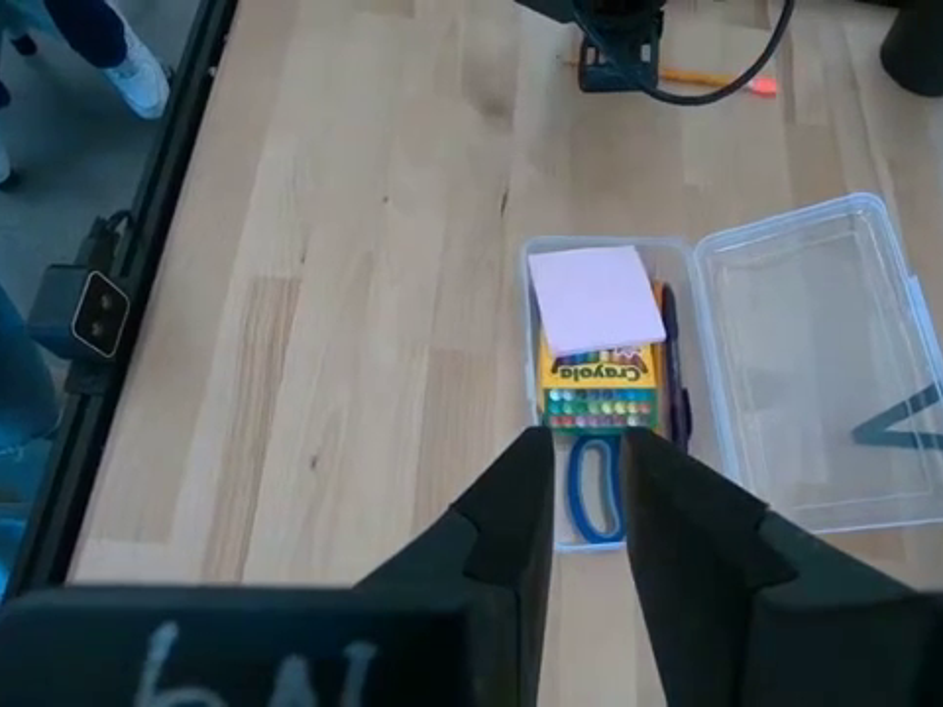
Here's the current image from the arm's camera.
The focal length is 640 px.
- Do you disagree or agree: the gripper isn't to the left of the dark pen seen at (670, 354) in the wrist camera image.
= disagree
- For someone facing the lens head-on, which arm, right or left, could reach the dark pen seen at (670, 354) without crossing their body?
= left
